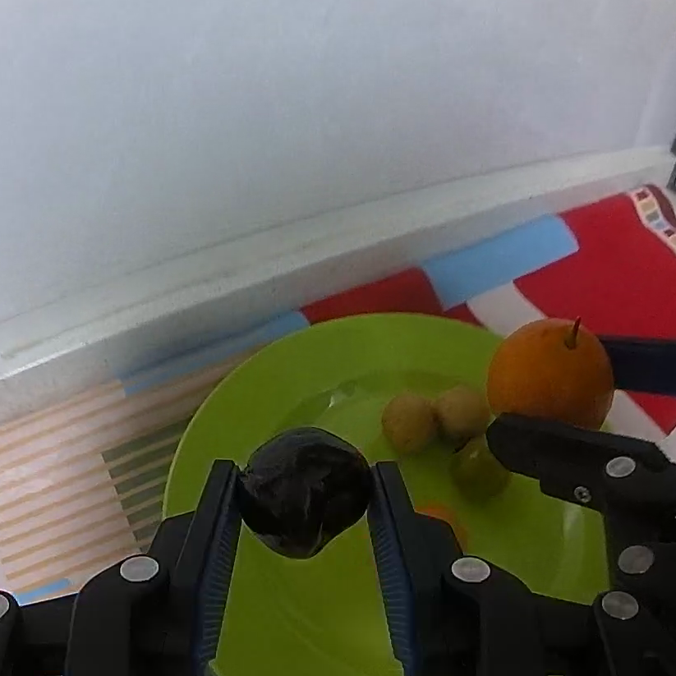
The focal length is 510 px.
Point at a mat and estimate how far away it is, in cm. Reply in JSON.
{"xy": [639, 258], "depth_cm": 36.3}
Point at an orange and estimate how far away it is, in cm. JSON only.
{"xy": [550, 373], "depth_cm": 12.7}
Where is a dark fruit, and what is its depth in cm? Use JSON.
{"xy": [305, 491], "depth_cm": 9.7}
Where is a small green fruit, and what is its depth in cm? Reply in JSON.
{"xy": [480, 471], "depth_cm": 20.6}
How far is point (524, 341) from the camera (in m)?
0.133
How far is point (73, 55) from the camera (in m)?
0.150
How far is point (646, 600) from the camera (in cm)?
6.1
